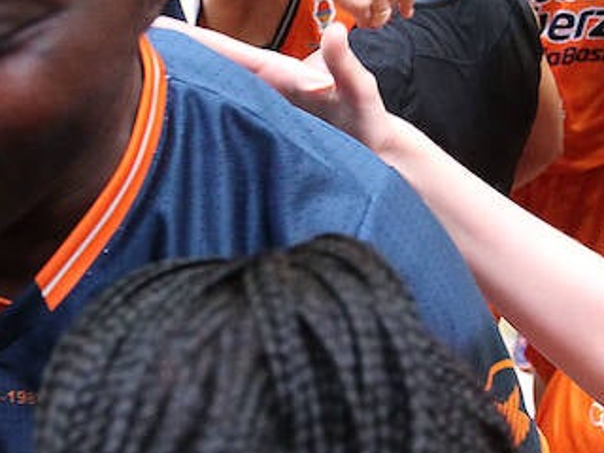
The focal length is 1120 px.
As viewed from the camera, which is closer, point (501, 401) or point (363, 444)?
point (363, 444)

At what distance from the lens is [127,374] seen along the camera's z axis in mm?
502

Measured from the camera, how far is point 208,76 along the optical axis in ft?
2.93

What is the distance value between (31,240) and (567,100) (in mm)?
1613

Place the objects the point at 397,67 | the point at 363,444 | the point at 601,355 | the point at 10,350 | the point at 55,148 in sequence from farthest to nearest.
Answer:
the point at 397,67 → the point at 601,355 → the point at 10,350 → the point at 55,148 → the point at 363,444

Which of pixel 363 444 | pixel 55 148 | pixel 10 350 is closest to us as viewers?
pixel 363 444

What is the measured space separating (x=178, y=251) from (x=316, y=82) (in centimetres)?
35

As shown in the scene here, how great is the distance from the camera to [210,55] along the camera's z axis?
95 centimetres

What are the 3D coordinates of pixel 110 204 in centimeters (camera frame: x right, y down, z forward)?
(-13, -2, 79)

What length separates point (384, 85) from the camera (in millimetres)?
1646

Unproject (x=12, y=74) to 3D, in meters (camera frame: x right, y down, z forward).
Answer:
(-0.16, -0.08, 0.62)

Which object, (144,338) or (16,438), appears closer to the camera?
(144,338)

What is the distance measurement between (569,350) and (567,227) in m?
1.41

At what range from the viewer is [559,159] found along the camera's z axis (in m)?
2.26

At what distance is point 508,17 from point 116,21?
1.25m

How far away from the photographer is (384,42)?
167 centimetres

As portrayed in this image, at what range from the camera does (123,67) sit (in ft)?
2.29

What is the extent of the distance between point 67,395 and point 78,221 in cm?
32

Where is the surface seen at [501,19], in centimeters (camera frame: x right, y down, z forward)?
(32, -34, 180)

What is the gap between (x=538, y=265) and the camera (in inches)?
42.0

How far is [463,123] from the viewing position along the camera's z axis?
5.72ft

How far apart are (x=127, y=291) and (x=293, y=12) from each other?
1.39 metres
